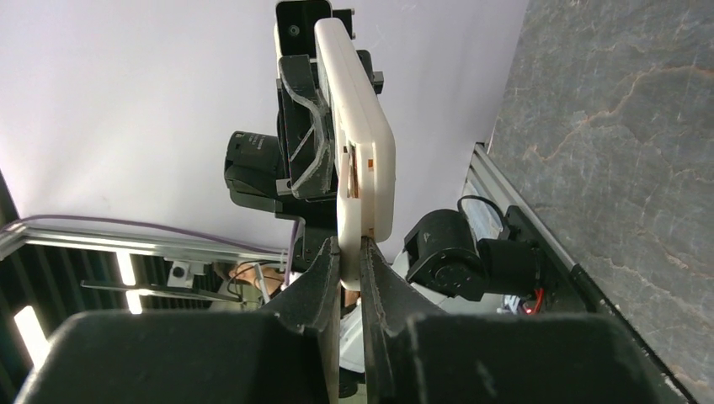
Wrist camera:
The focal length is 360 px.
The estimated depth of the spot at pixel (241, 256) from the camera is 0.775m.
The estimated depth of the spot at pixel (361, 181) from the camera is 0.121m.
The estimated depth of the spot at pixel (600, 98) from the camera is 0.339m.
